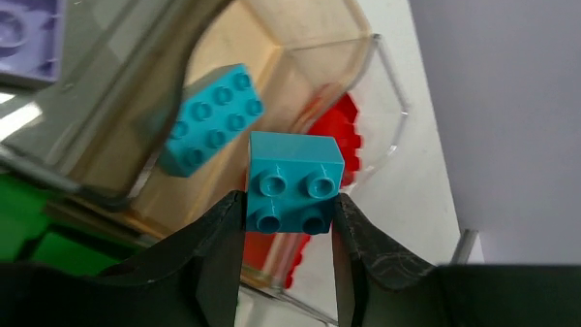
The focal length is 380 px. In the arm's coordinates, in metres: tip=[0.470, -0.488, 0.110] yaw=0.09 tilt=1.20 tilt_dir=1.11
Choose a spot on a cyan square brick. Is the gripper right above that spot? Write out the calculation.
Cyan square brick: pixel (218, 110)
Spot straight below the gripper: (169, 193)
Gap right in the picture ≈ 0.013 m
Gap up in the picture ≈ 0.043 m
Picture right, in the arm's axes = (cos(yaw), sin(yaw)) = (cos(0.09), sin(0.09)) = (0.996, 0.090)
Picture up, in the arm's axes = (-sin(yaw), cos(yaw)) = (-0.090, 0.996)
Move = gap right · picture right + gap up · picture up = 0.013 · (0.996, 0.090) + 0.043 · (-0.090, 0.996) = (0.009, 0.044) m
Goal = tip + move = (0.470, -0.488) + (0.009, 0.044) = (0.479, -0.444) m
Distance to move = √(0.009² + 0.044²) = 0.045 m
Lined up (within 0.02 m)? 0.045 ≥ 0.02, so no
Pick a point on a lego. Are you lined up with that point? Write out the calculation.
Lego: pixel (295, 169)
Spot straight below the gripper: (169, 193)
Gap right in the picture ≈ -0.016 m (measured parallel to the ground, though from here the point appears right of the landing spot)
Gap up in the picture ≈ 0.012 m
Picture right, in the arm's axes = (cos(yaw), sin(yaw)) = (cos(0.09), sin(0.09)) = (0.996, 0.090)
Picture up, in the arm's axes = (-sin(yaw), cos(yaw)) = (-0.090, 0.996)
Move = gap right · picture right + gap up · picture up = -0.016 · (0.996, 0.090) + 0.012 · (-0.090, 0.996) = (-0.017, 0.011) m
Goal = tip + move = (0.470, -0.488) + (-0.017, 0.011) = (0.453, -0.477) m
Distance to move = √((-0.017)² + 0.011²) = 0.02025 m
Lined up (within 0.02 m)? 0.02025 ≥ 0.02, so no
